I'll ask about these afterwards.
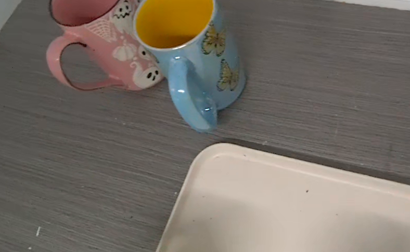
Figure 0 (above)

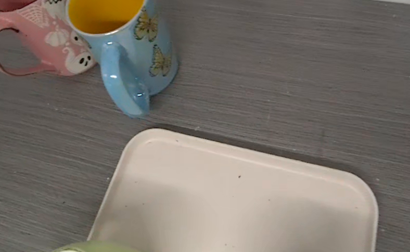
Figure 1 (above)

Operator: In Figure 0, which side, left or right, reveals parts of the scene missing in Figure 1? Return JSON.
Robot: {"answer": "left"}
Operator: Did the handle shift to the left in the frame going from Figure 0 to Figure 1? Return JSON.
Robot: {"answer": "yes"}
